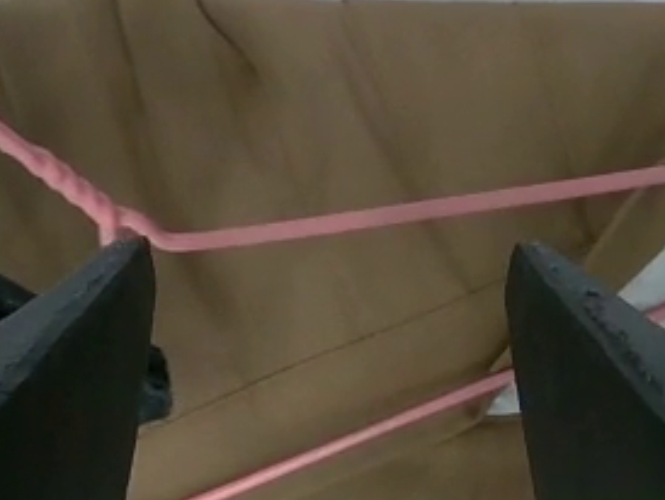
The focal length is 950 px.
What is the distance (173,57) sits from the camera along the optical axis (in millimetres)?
332

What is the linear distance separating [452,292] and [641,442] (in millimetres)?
211

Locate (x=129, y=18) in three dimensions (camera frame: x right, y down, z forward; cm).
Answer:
(-7.2, -8.2, 33.5)

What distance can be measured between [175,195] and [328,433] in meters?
0.095

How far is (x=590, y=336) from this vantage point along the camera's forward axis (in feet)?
0.354

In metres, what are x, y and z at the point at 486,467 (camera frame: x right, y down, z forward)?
(0.048, 0.068, 0.298)

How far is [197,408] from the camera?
0.310 m

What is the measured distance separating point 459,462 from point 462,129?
0.106 metres

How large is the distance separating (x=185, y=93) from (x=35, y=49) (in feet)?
0.184

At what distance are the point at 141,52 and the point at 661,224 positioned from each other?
0.183 m

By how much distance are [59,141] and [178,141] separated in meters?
0.041

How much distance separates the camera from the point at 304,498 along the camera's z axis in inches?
12.41

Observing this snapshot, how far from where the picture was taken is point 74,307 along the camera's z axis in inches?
4.64

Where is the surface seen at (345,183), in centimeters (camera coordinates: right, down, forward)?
(0.4, -2.2, 31.2)

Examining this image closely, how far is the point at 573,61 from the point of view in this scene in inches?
11.71

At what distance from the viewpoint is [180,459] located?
313mm

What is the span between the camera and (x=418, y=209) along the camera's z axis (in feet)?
1.006

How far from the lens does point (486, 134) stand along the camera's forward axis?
0.303 metres
